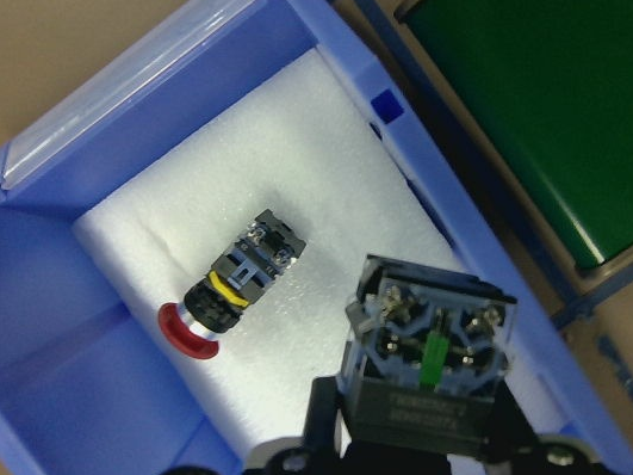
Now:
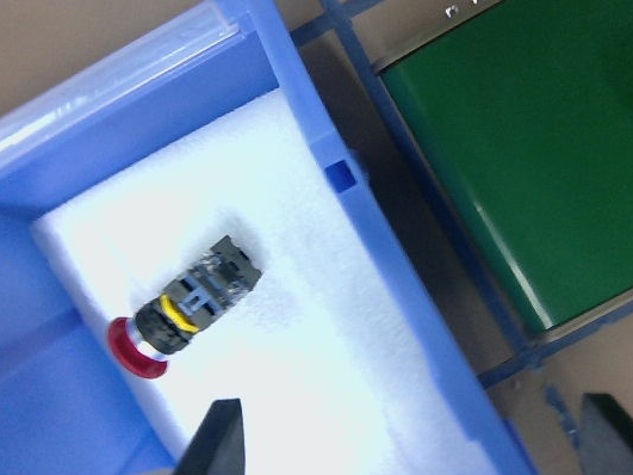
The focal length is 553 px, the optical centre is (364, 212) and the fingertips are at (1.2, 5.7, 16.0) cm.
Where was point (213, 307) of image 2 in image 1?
[261, 278]
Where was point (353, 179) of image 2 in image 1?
[400, 108]
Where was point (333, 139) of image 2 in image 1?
[375, 68]
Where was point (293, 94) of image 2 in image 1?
[328, 39]
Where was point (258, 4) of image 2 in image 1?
out of view
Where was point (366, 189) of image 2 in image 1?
[415, 117]
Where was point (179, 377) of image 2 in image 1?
[230, 358]
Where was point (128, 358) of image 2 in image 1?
[181, 340]
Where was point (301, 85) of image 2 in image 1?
[334, 27]
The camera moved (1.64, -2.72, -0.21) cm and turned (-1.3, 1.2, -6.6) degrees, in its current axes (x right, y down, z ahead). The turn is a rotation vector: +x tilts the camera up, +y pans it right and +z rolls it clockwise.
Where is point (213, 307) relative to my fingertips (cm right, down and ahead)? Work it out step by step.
In image 1: (261, 278)
Lens distortion: small
Corrected for the turn = (261, 278) rotated by (1.3, -1.2, 6.6) degrees = (243, 253)
Disparity in y = 253 − 307 = -54 px
Pixels from centre = 253 − 212 = 41 px
Depth = (focal length × move down − pixels from centre × move ahead) / disparity = (553 × (-2.72) − 41 × (-0.21)) / (-54) = (-1504.16 − (-8.61)) / (-54) = -1495.55 / (-54) = 27.7 cm
Right of the camera = (x − centre x) × depth / focal length = (213 − 364) × 27.7 / 553 = -7.6 cm
Down from the camera = (y − centre y) × depth / focal length = (307 − 212) × 27.7 / 553 = 4.8 cm
Offset = (right, down, depth) − fingertips = (-7.6, 4.8, 27.7) − (1.2, 5.7, 16.0) = (-8.8, -0.9, 11.7) cm
Is that point where the fingertips would close? no
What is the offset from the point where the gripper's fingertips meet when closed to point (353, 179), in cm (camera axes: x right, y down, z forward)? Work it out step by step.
In image 1: (400, 108)
Lens distortion: small
Corrected for the turn = (400, 108) rotated by (1.3, -1.2, 6.6) degrees = (401, 99)
Disparity in y = 99 − 179 = -80 px
Pixels from centre = 99 − 212 = -113 px
Depth = (focal length × move down − pixels from centre × move ahead) / disparity = (553 × (-2.72) − (-113) × (-0.21)) / (-80) = (-1504.16 − 23.73) / (-80) = -1527.89 / (-80) = 19.1 cm
Right of the camera = (x − centre x) × depth / focal length = (353 − 364) × 19.1 / 553 = -0.4 cm
Down from the camera = (y − centre y) × depth / focal length = (179 − 212) × 19.1 / 553 = -1.1 cm
Offset = (right, down, depth) − fingertips = (-0.4, -1.1, 19.1) − (1.2, 5.7, 16.0) = (-1.6, -6.8, 3.1) cm
Is that point where the fingertips would close? no
